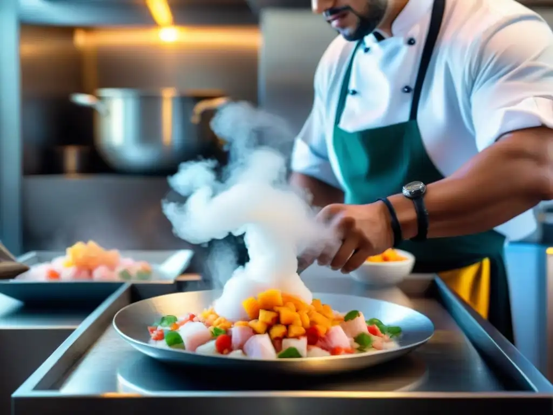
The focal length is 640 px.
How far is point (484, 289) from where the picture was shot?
67.4 inches

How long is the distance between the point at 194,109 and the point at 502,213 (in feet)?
5.48

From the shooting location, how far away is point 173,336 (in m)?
0.96

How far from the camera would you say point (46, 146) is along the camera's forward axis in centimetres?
300

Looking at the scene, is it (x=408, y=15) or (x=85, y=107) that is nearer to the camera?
(x=408, y=15)

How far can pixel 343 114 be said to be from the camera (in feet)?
6.27

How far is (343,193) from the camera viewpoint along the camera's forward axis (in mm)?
2176

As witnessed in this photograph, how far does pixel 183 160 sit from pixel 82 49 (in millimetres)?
846

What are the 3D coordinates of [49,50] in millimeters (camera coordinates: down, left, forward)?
(-723, 1046, 2939)

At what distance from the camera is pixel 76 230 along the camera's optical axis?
283 centimetres

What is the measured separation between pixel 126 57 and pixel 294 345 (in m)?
2.57

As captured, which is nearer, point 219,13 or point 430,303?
point 430,303

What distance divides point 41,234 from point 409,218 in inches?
80.9

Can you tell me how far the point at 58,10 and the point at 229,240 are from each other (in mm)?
1358

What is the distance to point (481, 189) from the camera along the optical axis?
1297 mm

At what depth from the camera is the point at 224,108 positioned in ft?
8.43

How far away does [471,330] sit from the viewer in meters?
1.11

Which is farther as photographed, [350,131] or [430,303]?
[350,131]

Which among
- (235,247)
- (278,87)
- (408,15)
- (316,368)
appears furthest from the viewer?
(278,87)

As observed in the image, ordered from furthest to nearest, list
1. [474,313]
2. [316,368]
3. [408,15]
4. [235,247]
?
[235,247] → [408,15] → [474,313] → [316,368]

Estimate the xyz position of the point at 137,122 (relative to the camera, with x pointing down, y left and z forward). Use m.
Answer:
(-0.36, 0.58, 2.69)

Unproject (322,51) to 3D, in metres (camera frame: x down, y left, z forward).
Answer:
(-0.68, -0.20, 2.78)

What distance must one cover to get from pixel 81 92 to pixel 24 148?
0.52 m
